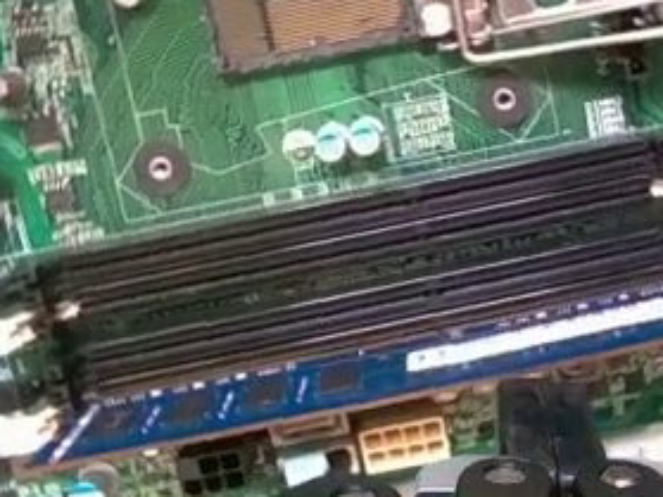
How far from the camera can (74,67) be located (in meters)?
0.204

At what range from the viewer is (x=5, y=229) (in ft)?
0.703

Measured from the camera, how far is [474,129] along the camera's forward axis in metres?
0.200

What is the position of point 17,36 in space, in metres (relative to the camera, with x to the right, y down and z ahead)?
(-0.064, -0.044, 0.203)

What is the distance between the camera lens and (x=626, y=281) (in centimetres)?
20.0

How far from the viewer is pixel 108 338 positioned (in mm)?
212

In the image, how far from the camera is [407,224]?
20.1 centimetres

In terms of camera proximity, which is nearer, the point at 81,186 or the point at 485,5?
the point at 485,5

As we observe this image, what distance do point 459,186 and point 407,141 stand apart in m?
0.015

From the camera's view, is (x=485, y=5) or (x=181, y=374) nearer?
(x=485, y=5)

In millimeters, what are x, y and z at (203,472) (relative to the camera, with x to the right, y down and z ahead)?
(-26, 47, 211)

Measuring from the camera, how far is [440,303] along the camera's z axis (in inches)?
8.06

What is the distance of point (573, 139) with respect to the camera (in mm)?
199

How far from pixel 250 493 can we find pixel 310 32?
3.96 inches

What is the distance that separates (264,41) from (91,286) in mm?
63

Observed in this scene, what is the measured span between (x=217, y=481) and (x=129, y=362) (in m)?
0.032

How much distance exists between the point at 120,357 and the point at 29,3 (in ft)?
0.253

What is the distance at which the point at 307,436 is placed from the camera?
211 mm

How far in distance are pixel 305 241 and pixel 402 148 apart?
2.9 centimetres

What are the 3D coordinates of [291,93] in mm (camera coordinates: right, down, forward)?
(-8, -33, 202)
